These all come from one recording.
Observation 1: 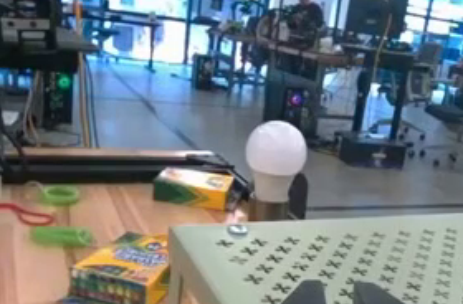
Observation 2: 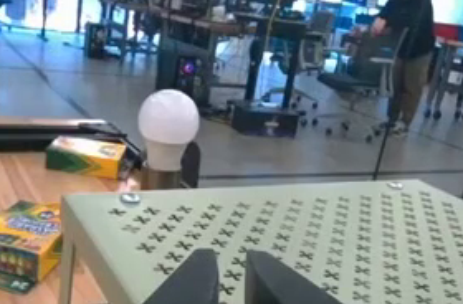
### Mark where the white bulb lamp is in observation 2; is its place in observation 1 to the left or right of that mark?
right

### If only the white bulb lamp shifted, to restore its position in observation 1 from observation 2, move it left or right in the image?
right

